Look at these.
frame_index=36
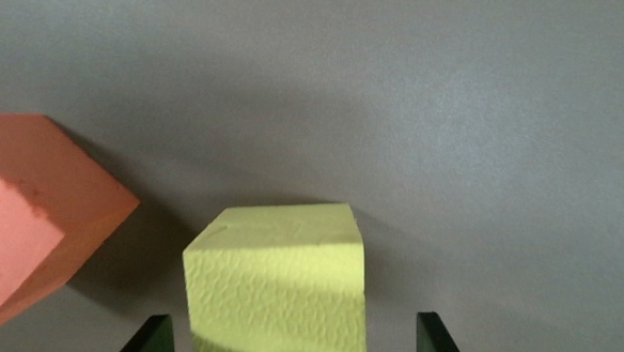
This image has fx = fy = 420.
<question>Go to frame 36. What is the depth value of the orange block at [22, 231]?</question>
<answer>14.0cm</answer>
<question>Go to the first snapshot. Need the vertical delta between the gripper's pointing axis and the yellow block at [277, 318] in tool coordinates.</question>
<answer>up: 1.6cm</answer>
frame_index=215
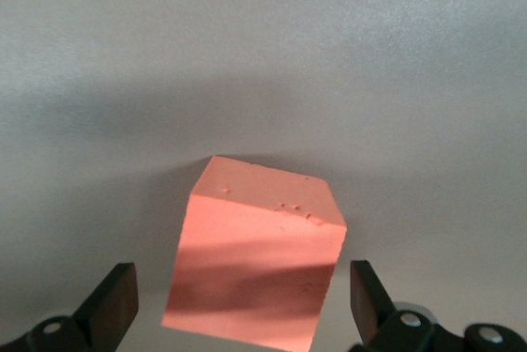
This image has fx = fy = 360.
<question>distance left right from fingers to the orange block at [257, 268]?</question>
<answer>right: 0.6cm</answer>
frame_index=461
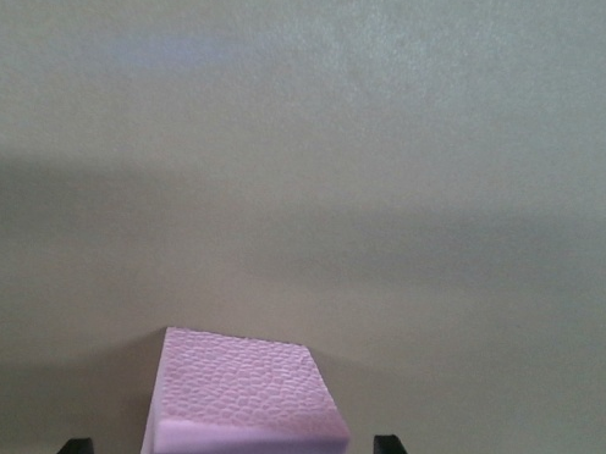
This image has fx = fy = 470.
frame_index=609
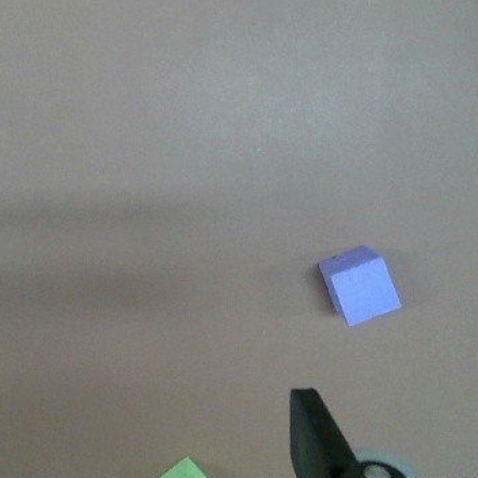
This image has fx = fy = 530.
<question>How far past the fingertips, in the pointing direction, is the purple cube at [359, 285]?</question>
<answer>37.4cm</answer>
